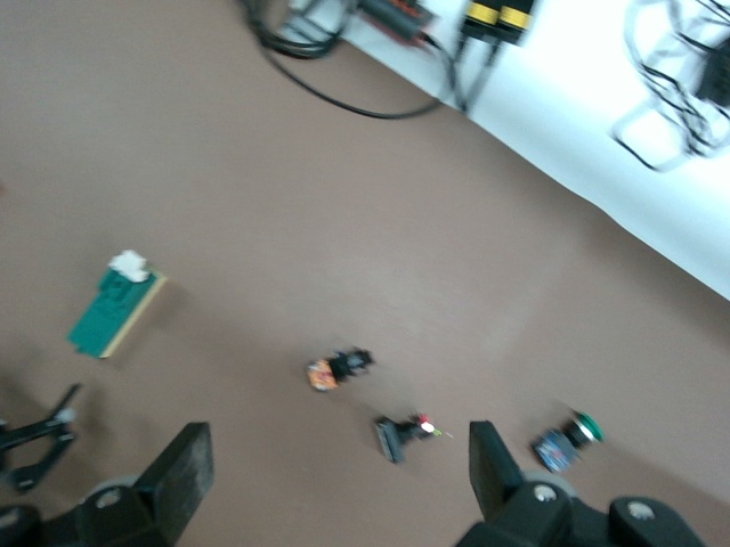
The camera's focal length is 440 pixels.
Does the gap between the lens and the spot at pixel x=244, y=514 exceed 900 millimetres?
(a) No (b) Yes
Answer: a
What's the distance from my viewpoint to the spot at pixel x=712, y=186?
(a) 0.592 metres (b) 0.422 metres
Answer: a
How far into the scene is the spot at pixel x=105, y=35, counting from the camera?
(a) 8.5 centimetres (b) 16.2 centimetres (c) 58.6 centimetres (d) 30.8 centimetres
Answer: c
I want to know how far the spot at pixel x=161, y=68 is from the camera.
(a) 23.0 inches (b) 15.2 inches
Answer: a
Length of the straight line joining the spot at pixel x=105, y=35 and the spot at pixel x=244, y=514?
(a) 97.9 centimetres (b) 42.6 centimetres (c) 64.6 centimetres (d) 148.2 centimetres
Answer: c
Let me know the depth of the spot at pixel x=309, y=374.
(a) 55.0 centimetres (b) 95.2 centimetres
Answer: a
